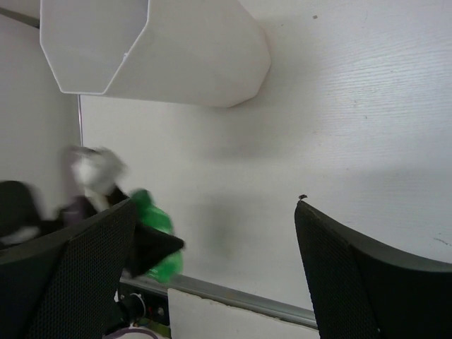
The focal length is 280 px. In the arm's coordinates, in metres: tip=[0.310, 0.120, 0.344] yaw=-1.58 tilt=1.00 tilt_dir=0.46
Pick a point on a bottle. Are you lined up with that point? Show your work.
Bottle: at (151, 215)
Where the gripper would land if lowered straight down: (347, 178)
Error right in the picture ≈ -0.226 m
Error up in the picture ≈ -0.055 m
Picture right, in the arm's axes = (cos(yaw), sin(yaw)) = (cos(-1.58), sin(-1.58)) = (-0.009, -1.000)
Picture up, in the arm's axes = (-sin(yaw), cos(yaw)) = (1.000, -0.009)
Move = error right · picture right + error up · picture up = -0.226 · (-0.009, -1.000) + (-0.055) · (1.000, -0.009) = (-0.053, 0.226) m
New position = tip + move = (0.310, 0.120) + (-0.053, 0.226) = (0.257, 0.346) m
Distance to move = √((-0.053)² + 0.226²) = 0.232 m
Lined up (within 0.02 m)? 0.232 ≥ 0.02, so no
